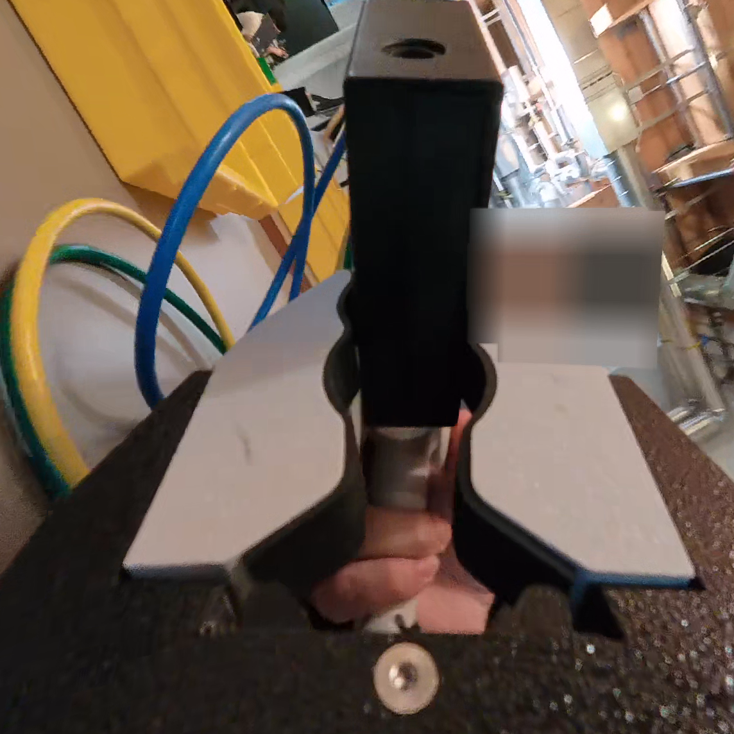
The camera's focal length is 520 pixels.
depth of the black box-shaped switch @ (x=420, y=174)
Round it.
about 3 in
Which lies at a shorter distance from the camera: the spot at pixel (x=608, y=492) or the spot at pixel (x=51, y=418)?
the spot at pixel (x=608, y=492)
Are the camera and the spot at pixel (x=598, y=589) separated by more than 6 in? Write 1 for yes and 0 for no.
0
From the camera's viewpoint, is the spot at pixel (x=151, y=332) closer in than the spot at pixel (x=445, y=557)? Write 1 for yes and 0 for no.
1
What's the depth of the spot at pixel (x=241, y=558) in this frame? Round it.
about 3 in
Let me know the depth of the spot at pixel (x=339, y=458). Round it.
about 3 in
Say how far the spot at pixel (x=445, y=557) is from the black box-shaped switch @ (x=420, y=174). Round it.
about 7 in
